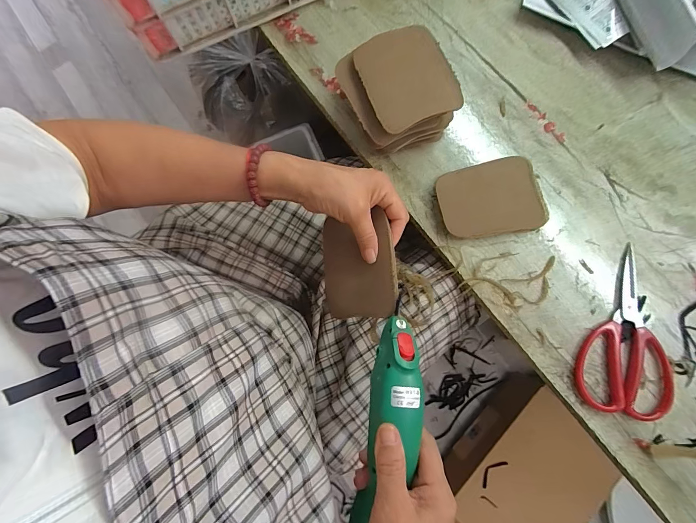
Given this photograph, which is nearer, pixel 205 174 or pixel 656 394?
pixel 205 174

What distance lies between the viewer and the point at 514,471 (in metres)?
0.732

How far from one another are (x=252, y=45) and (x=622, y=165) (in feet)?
2.654

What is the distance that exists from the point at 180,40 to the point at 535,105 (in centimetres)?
47.9

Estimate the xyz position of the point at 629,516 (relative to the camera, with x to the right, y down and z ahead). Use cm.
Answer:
(69.4, 62.8, 79.7)

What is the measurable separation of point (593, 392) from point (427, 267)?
226 mm

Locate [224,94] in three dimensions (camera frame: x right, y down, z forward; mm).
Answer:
(-299, -402, 780)

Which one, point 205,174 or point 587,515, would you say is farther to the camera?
point 587,515

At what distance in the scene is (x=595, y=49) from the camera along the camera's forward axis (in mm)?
422

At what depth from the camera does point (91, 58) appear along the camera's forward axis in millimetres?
1160

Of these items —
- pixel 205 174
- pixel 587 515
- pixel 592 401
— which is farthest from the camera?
pixel 587 515

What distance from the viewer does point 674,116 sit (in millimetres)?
422

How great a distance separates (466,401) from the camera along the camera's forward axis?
34.01 inches

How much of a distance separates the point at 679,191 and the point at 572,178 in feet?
0.432

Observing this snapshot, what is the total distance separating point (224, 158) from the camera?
0.964ft

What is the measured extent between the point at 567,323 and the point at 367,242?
0.258 metres

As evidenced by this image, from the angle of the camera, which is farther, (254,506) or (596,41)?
(596,41)

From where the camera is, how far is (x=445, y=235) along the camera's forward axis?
39.6 centimetres

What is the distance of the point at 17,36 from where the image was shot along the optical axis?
1.269 m

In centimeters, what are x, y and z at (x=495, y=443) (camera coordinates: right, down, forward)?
(34.8, 42.8, 76.0)

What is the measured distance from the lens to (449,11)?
0.461m

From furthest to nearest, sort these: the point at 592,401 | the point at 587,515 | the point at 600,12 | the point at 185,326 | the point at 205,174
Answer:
the point at 587,515 > the point at 600,12 > the point at 592,401 > the point at 205,174 > the point at 185,326

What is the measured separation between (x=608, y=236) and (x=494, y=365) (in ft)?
1.927
